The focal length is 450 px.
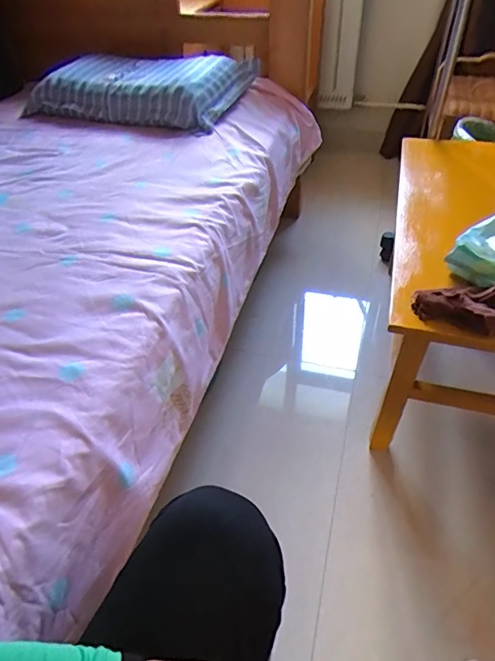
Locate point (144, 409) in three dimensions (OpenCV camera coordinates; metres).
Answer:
(-0.152, 0.116, 0.663)

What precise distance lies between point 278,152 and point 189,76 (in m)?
0.31

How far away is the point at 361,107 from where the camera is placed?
1.90 metres

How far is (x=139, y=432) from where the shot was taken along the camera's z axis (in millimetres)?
650

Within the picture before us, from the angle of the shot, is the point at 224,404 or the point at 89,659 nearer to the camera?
the point at 89,659

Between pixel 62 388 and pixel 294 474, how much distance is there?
550 mm

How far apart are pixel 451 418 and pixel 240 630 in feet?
2.42

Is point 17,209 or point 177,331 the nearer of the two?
point 177,331

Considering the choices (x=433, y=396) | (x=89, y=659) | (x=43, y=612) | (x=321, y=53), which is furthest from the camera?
(x=321, y=53)

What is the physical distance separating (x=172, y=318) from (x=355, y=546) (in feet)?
1.84

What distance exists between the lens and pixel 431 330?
69.9 cm

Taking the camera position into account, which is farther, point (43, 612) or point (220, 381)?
point (220, 381)

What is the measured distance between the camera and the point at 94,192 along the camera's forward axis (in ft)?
3.28

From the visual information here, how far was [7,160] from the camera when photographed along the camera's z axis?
1.16 m

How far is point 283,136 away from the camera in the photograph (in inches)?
50.21

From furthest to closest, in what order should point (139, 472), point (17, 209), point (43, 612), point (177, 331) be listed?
point (17, 209) > point (177, 331) > point (139, 472) > point (43, 612)

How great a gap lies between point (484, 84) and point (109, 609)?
1.80m

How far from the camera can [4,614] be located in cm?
45.8

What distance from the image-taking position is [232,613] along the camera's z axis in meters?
0.44

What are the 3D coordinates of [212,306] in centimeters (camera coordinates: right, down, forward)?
(-6.7, -4.7, 86.3)

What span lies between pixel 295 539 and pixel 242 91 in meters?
1.21

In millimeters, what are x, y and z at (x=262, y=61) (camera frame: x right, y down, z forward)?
(46, -808, 1355)

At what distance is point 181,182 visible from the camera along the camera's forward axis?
1067 millimetres
